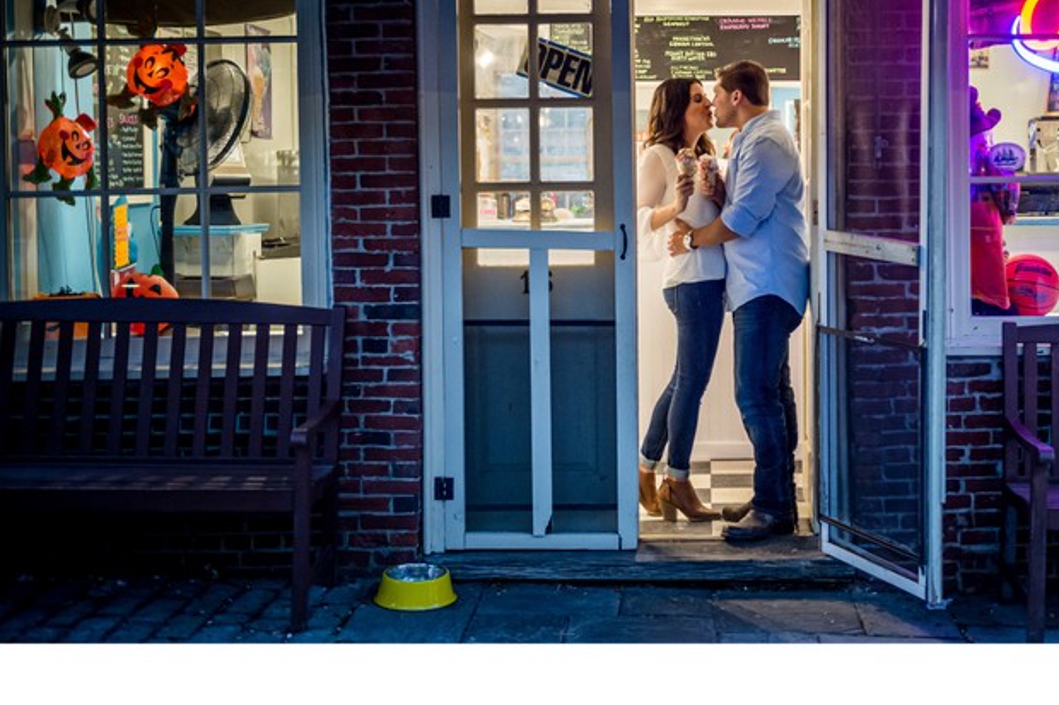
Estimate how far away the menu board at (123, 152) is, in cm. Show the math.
Edges: (127, 109), (127, 188)
Physical size ~ 33.4 cm
Size in pixels = 188 - 109 = 79 px
Focal length ~ 1380 px
Depth = focal length * physical size / size in pixels = 1380 * 33.4 / 79 = 583.4 cm
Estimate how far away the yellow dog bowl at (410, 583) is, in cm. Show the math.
Edges: (373, 597), (456, 597)
Physical size ~ 33.1 cm
Size in pixels = 456 - 373 = 83 px
Depth = focal length * physical size / size in pixels = 1380 * 33.1 / 83 = 550.3 cm
